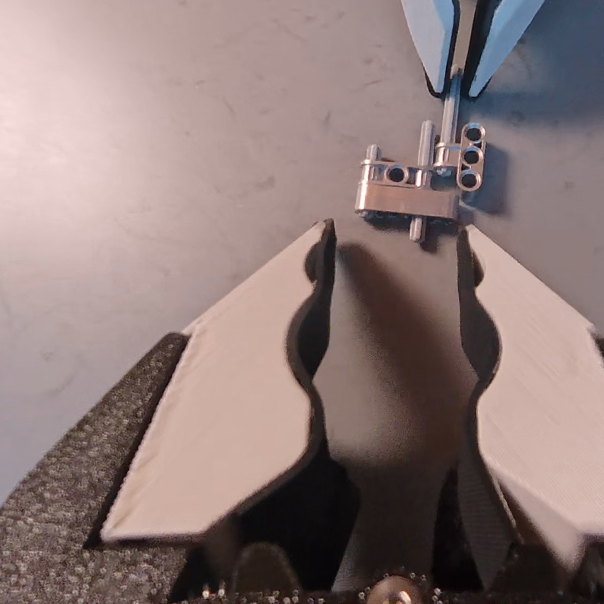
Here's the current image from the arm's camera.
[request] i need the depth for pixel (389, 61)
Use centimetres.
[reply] 16.7
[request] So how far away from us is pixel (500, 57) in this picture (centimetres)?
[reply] 14.2
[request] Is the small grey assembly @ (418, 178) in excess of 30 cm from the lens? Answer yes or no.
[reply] no
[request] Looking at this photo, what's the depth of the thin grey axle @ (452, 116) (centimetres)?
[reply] 15.6
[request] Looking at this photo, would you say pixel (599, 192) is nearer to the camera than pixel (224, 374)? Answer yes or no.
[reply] no
